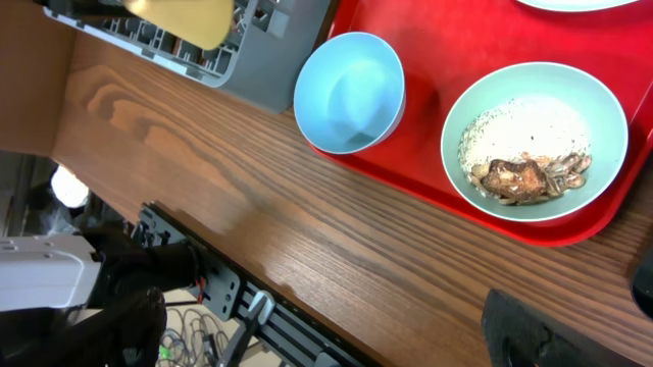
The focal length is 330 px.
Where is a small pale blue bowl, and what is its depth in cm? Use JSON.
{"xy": [350, 90], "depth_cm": 36.7}
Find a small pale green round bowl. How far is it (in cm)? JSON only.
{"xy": [552, 80], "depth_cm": 25.2}
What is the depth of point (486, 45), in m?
0.304
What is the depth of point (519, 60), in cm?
29.0
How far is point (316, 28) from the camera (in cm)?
38.6
